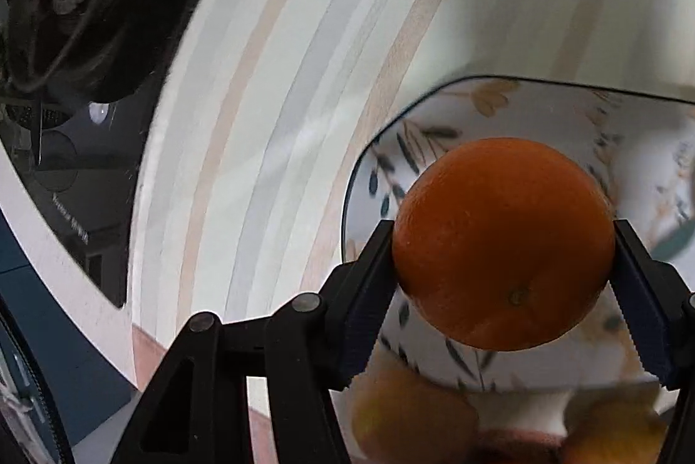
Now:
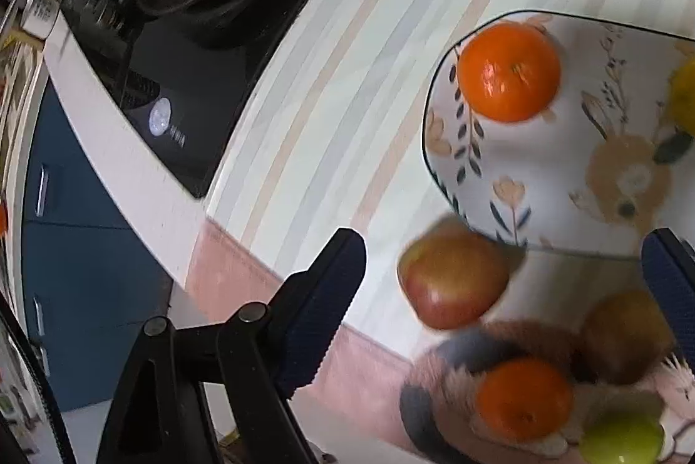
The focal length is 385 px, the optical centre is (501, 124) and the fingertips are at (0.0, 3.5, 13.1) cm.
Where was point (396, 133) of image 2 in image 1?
[312, 245]
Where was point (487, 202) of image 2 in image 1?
[442, 343]
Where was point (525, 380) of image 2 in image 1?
out of view
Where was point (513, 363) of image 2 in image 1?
out of view
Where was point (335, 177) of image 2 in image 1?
[252, 293]
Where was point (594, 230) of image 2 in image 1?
[574, 354]
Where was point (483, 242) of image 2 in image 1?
[441, 392]
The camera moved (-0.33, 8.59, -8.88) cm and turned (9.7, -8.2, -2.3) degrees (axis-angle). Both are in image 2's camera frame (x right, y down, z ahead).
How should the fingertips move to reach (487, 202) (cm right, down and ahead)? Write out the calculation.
In image 1: (442, 343)
Lens distortion: too large to triangulate
Estimated depth ≈ 24.4 cm
Right of the camera = (x − centre x) × depth ÷ focal length = (487 − 501) × 24.4 ÷ 385 = -0.9 cm
Down from the camera = (y − centre y) × depth ÷ focal length = (202 − 124) × 24.4 ÷ 385 = 4.9 cm
From the fingertips = (right, down, depth) − fingertips = (-0.9, 4.9, 24.4) − (0.0, 3.5, 13.1) = (-0.9, 1.4, 11.3) cm
Is that point where the fingertips would close? no
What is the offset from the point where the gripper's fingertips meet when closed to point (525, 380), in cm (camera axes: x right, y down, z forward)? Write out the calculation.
In image 1: out of view, so can't triangulate
Estimated depth ≈ 19.8 cm
Right of the camera ≈ 1.5 cm
Down from the camera ≈ 15.7 cm
From the fingertips = (right, down, depth) − fingertips = (1.5, 15.7, 19.8) − (0.0, 3.5, 13.1) = (1.5, 12.2, 6.7) cm
Is that point where the fingertips would close? no
